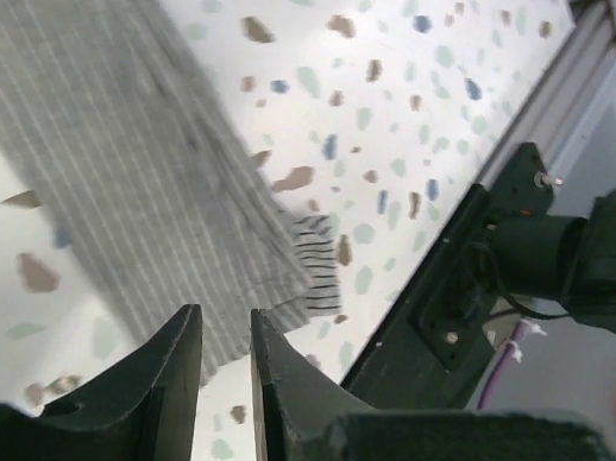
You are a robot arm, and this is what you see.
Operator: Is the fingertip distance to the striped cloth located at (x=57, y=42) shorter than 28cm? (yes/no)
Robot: Yes
